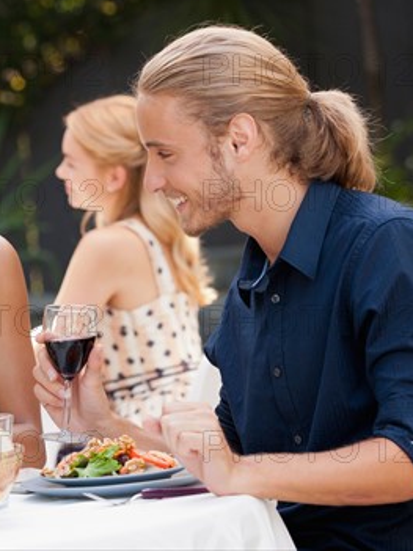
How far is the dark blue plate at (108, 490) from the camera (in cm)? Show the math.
Edges: (22, 490), (197, 482)
Actual size ≈ 27.2 cm
Size in the image = √((197 − 22)² + (490 − 482)²) = 175 px
Focal length ≈ 2190 px
Depth = focal length × actual size ÷ size in the image = 2190 × 27.2 ÷ 175 = 340.4 cm
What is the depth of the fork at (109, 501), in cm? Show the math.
Edges: (85, 497), (138, 498)
Actual size ≈ 8.1 cm
Size in the image = √((138 − 85)² + (498 − 497)²) = 53 px
Depth = focal length × actual size ÷ size in the image = 2190 × 8.1 ÷ 53 = 334.7 cm
